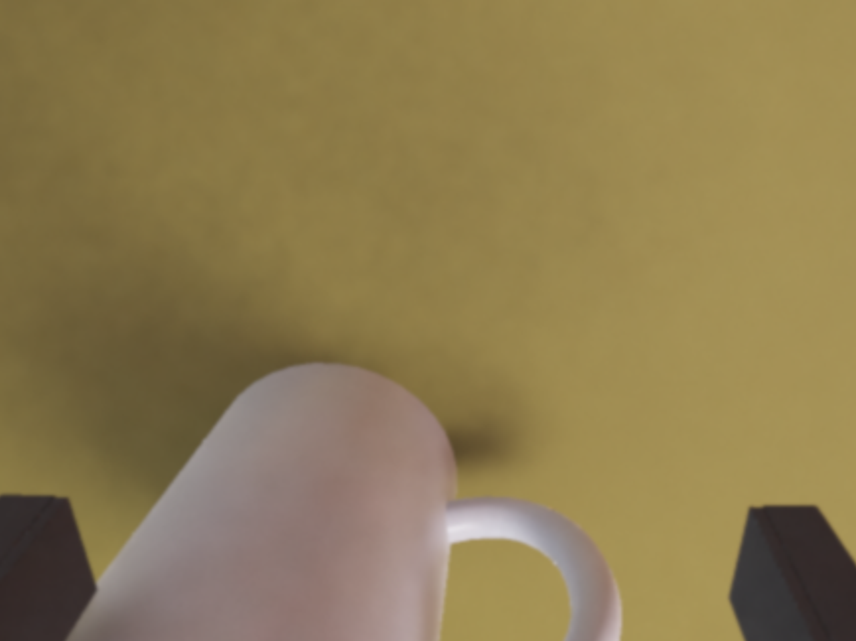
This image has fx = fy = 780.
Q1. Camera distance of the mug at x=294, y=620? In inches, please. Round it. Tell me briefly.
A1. Approximately 5 inches.

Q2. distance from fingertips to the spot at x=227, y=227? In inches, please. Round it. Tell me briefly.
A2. Around 4 inches, I'd say.

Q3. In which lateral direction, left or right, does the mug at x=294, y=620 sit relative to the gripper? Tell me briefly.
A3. My answer: left.

